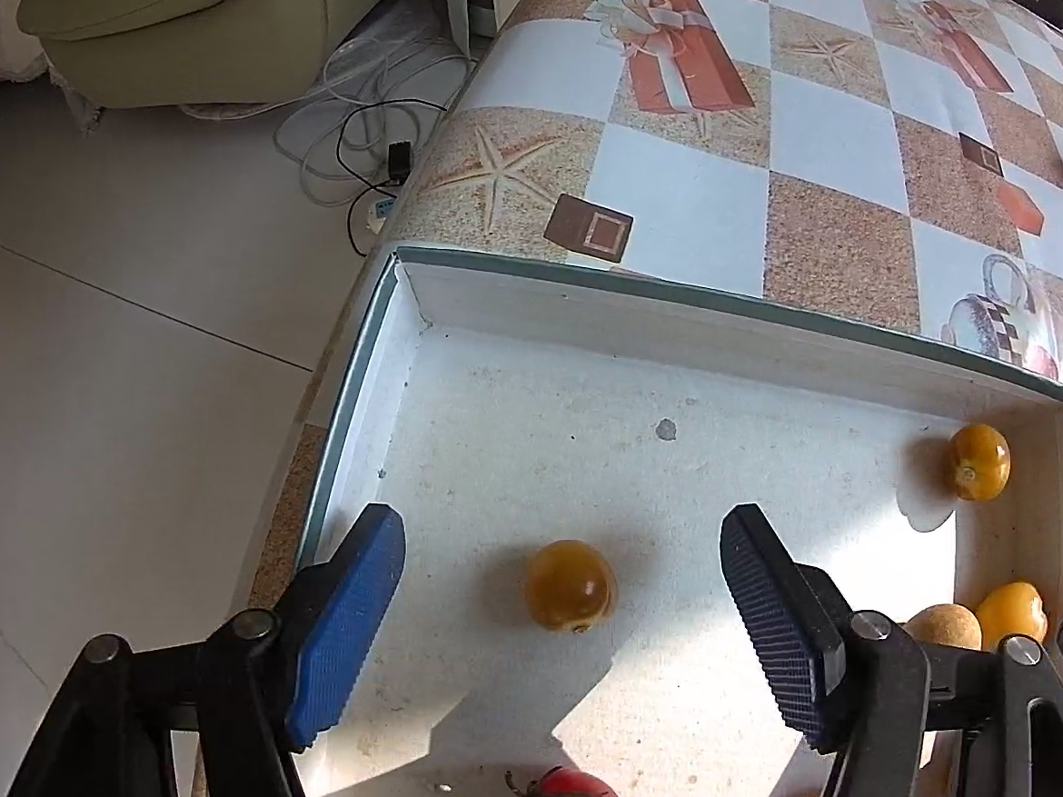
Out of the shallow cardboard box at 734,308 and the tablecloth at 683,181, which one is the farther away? tablecloth
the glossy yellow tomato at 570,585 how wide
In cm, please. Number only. 2.1
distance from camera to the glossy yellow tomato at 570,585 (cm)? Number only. 11.7
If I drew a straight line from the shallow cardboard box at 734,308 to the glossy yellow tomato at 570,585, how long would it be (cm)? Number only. 7.4
